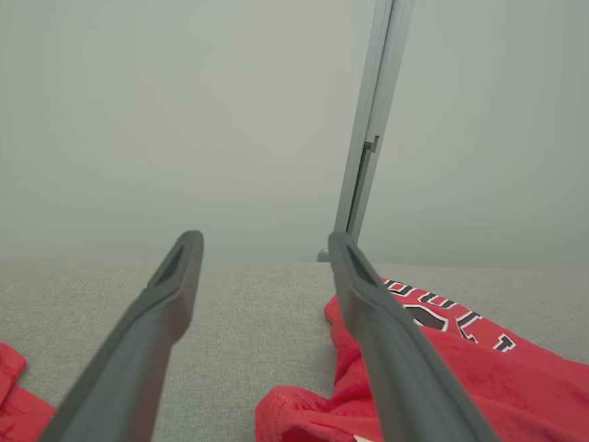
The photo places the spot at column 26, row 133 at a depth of 57.8 centimetres.
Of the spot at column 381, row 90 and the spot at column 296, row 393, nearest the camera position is the spot at column 296, row 393.
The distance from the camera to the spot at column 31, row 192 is 62.1 centimetres.
